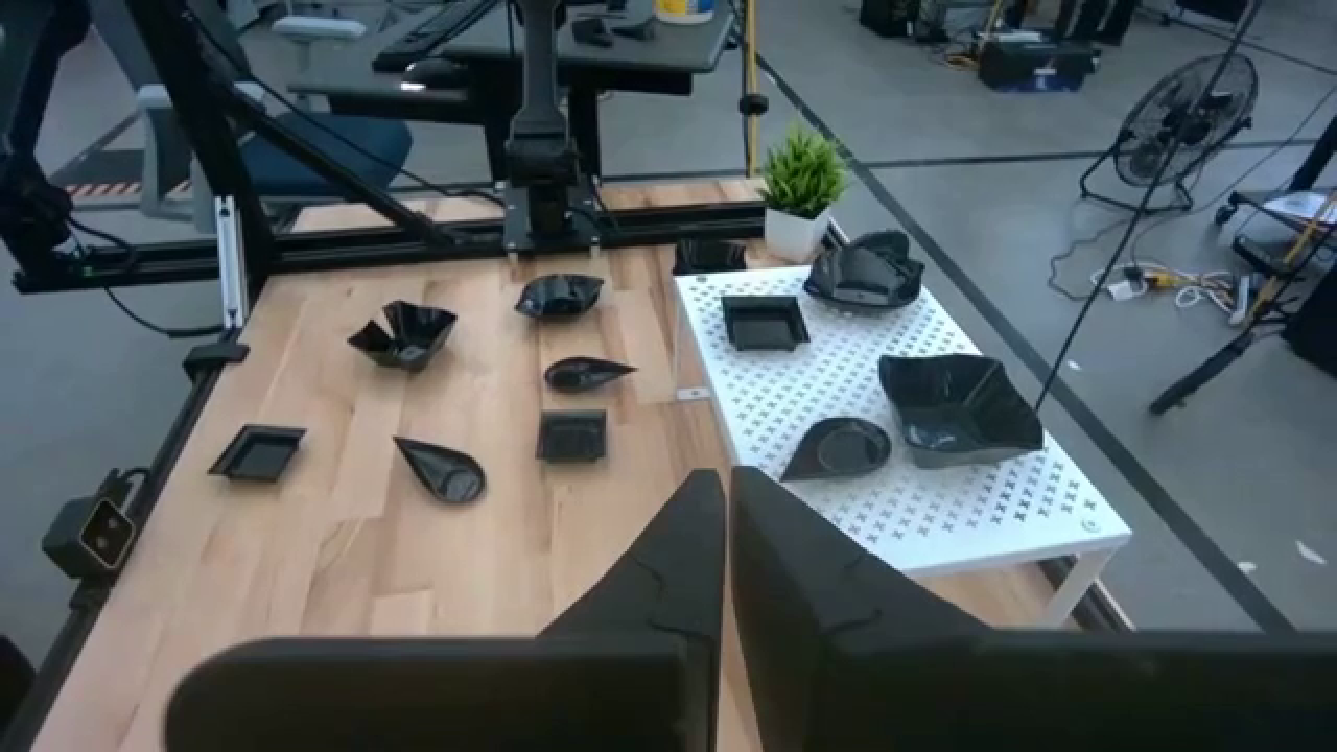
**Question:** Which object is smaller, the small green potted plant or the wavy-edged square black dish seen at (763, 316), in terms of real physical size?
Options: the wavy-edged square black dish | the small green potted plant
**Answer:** the wavy-edged square black dish

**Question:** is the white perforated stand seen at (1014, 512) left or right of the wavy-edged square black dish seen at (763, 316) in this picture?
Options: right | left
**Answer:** right

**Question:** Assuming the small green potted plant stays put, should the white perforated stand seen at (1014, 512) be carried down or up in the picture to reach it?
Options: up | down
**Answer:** up

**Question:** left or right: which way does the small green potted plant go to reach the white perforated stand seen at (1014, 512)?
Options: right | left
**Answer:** right

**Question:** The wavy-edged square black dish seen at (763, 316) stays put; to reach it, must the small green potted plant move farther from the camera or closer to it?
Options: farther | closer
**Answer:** closer

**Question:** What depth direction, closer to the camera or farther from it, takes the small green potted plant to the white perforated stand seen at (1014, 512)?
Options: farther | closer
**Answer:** closer

